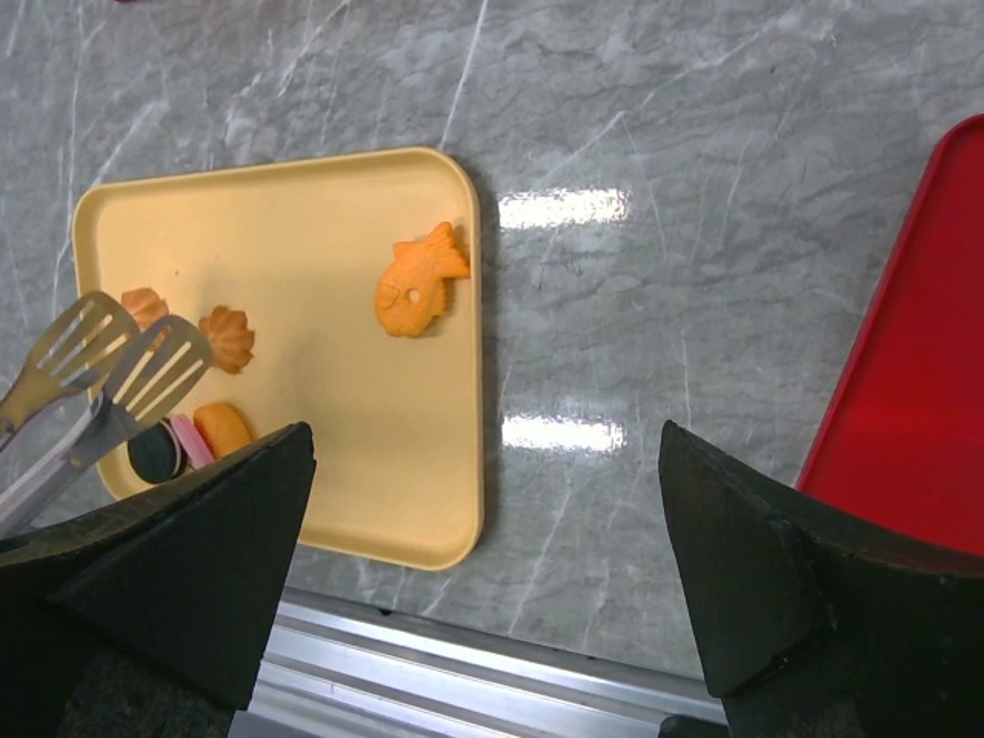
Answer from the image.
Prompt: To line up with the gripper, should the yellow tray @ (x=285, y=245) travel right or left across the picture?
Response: right

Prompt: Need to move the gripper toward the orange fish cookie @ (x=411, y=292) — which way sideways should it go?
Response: left

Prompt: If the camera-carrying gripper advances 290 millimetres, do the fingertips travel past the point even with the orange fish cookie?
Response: yes

